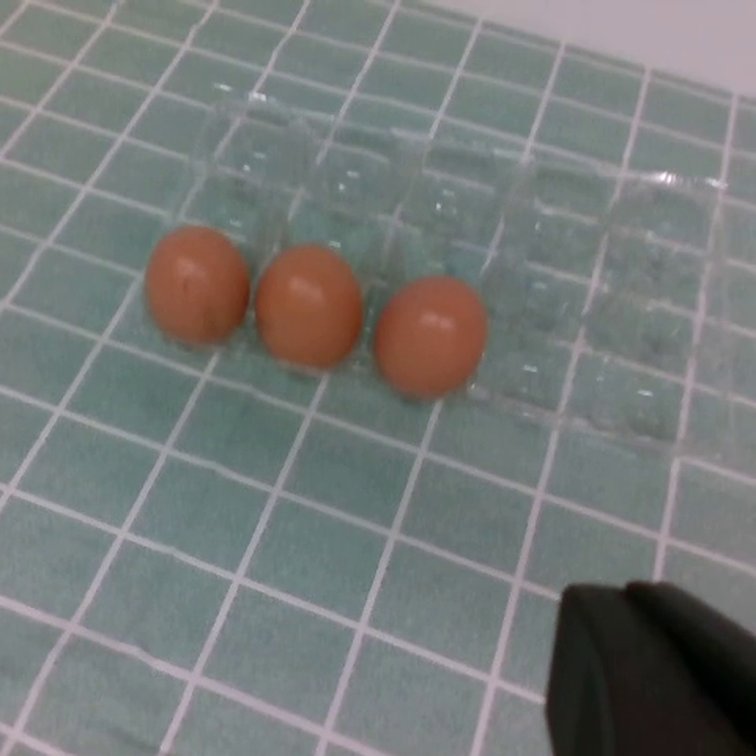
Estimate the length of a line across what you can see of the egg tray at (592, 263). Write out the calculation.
Physical size ≈ 25.5 cm
Edge pixels: (169, 212), (728, 323)
Apparent size = √((728 − 169)² + (323 − 212)²) = 570 px
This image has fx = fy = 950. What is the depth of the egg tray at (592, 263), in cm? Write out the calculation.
Distance = focal length × physical size ÷ apparent size = 950 × 25.5 ÷ 570 = 42.5 cm
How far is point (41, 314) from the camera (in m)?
0.410
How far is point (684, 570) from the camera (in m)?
0.358
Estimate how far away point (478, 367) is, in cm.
37.2
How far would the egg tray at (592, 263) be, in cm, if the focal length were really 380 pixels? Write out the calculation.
Distance = focal length × physical size ÷ apparent size = 380 × 25.5 ÷ 570 = 17.0 cm
